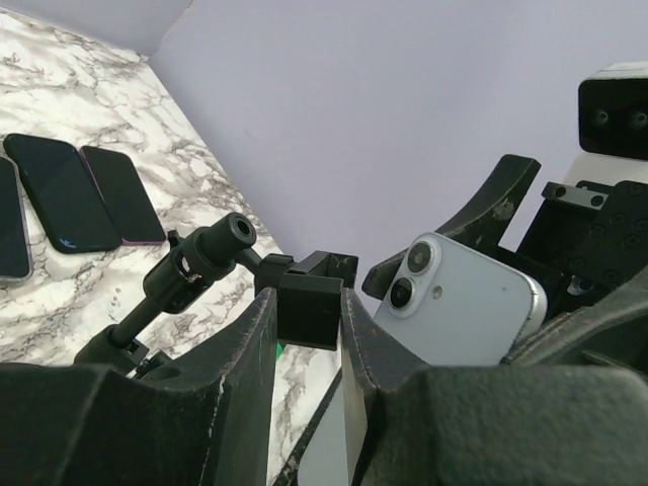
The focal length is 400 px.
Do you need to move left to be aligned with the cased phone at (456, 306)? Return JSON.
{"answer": false}

